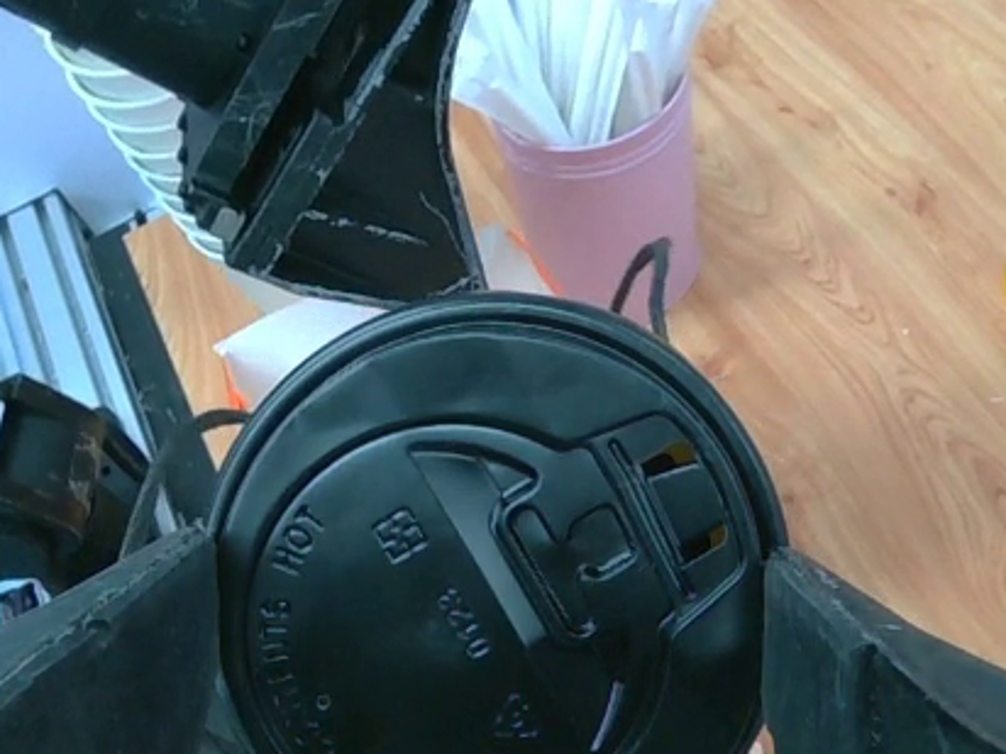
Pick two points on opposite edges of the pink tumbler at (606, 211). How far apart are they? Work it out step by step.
Physical size: about 9.6 cm
Edge pixels: (524, 232), (694, 189)
Apparent size = sqrt((694 - 524)^2 + (232 - 189)^2) = 175 px
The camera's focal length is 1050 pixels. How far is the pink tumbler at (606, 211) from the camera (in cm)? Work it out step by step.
Distance from the camera = focal length * physical size / apparent size = 1050 * 9.6 / 175 = 57.6 cm
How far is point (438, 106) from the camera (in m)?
0.27
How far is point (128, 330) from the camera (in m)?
0.71
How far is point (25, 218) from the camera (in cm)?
77.4
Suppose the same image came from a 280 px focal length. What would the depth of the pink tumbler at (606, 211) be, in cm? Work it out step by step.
Distance from the camera = focal length * physical size / apparent size = 280 * 9.6 / 175 = 15.4 cm
